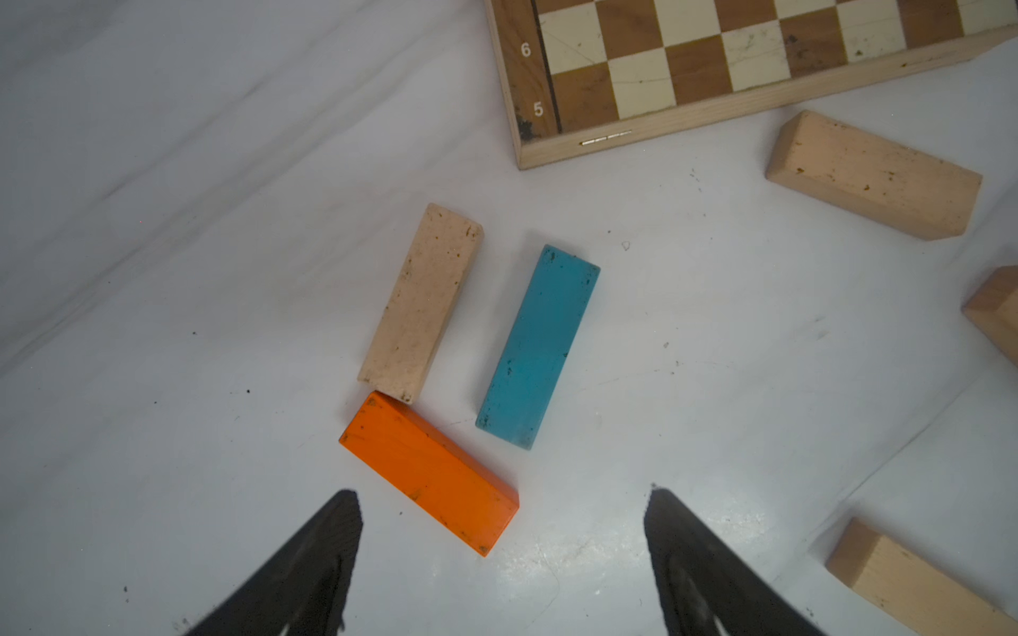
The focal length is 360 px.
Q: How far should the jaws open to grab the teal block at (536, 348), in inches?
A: To grasp the teal block at (536, 348), the gripper must open about 1.2 in.
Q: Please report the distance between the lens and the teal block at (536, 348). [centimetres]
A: From the lens, the teal block at (536, 348) is about 17.2 cm away.
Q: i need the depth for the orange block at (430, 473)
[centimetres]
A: The range from the camera to the orange block at (430, 473) is 17.2 cm.
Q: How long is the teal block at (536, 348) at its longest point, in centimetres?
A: The overall length of the teal block at (536, 348) works out to 8.9 cm.
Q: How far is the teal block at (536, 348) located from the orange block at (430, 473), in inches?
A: Taking depth into account, the teal block at (536, 348) and the orange block at (430, 473) are 3.0 in apart.
